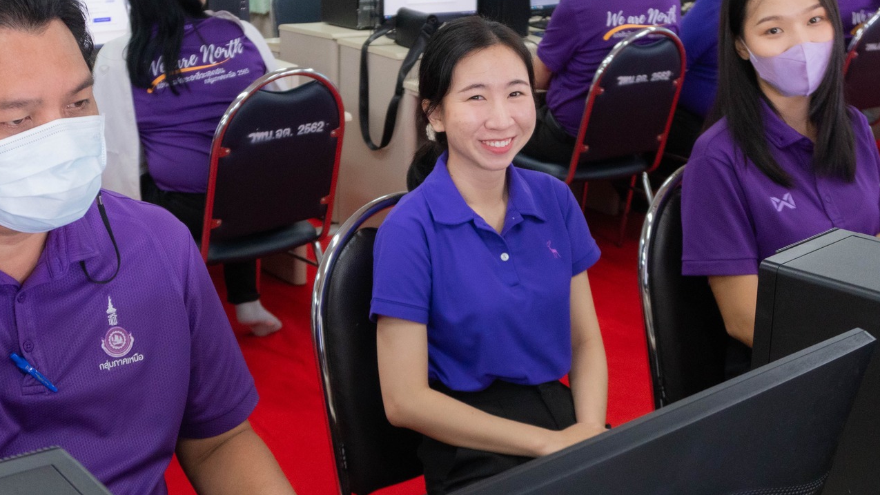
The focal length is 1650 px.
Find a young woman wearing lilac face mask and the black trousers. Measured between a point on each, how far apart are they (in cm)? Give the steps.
Young woman wearing lilac face mask: pixel (775, 136), depth ≈ 338.2 cm
Black trousers: pixel (500, 404), depth ≈ 319.4 cm
Gap across the image ≈ 78.0 cm
Depth gap = 338.2 - 319.4 = 18.8 cm
Straight-line distance = √(gap across the image² + depth gap²) = √(78.0² + 18.8²) = 80.2 cm
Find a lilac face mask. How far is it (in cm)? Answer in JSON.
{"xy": [795, 67], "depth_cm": 335.9}
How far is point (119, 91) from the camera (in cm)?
497.3
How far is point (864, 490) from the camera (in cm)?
242.4
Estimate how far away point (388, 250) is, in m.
3.091
